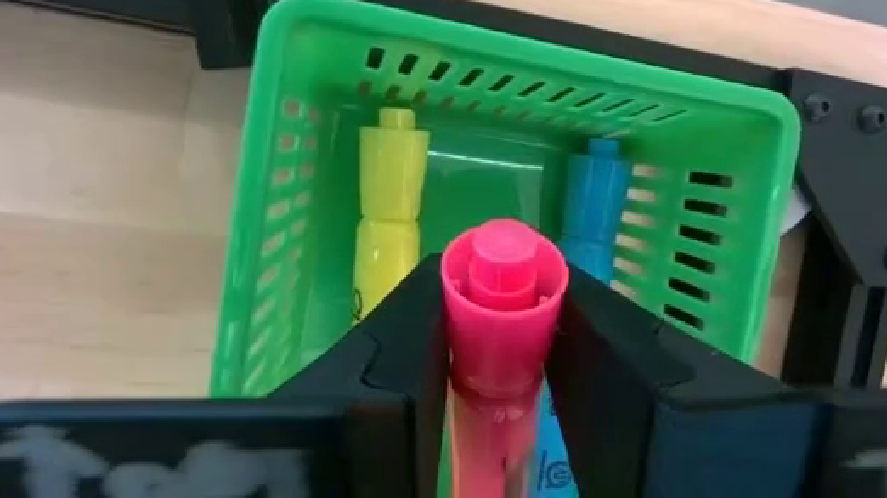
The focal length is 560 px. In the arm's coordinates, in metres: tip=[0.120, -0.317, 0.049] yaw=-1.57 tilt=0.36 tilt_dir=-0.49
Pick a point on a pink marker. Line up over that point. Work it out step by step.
Pink marker: pixel (503, 311)
Where the gripper would land: (451, 241)
Gap right in the picture ≈ -0.007 m, ignoring height (the point only appears right of the landing spot because of the viewpoint)
Gap up in the picture ≈ 0.001 m
Picture right, in the arm's axes = (cos(yaw), sin(yaw)) = (cos(-1.57), sin(-1.57)) = (0.001, -1.000)
Picture up, in the arm's axes = (-sin(yaw), cos(yaw)) = (1.000, 0.001)
Move = gap right × picture right + gap up × picture up = -0.007 × (0.001, -1.000) + 0.001 × (1.000, 0.001) = (0.001, 0.007) m
Target = tip + move = (0.120, -0.317) + (0.001, 0.007) = (0.121, -0.310) m
Length of the move = √(0.001² + 0.007²) = 0.007 m
Lined up to begin with (within 0.02 m)? 0.007 < 0.02, so yes
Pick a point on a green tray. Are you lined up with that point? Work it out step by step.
Green tray: pixel (305, 56)
Where the gripper would land: (451, 241)
Gap right in the picture ≈ -0.039 m
Gap up in the picture ≈ 0.046 m
Picture right, in the arm's axes = (cos(yaw), sin(yaw)) = (cos(-1.57), sin(-1.57)) = (0.001, -1.000)
Picture up, in the arm's axes = (-sin(yaw), cos(yaw)) = (1.000, 0.001)
Move = gap right × picture right + gap up × picture up = -0.039 × (0.001, -1.000) + 0.046 × (1.000, 0.001) = (0.046, 0.039) m
Target = tip + move = (0.120, -0.317) + (0.046, 0.039) = (0.166, -0.278) m
Length of the move = √(0.046² + 0.039²) = 0.060 m
Lined up (within 0.02 m)? 0.060 ≥ 0.02, so no
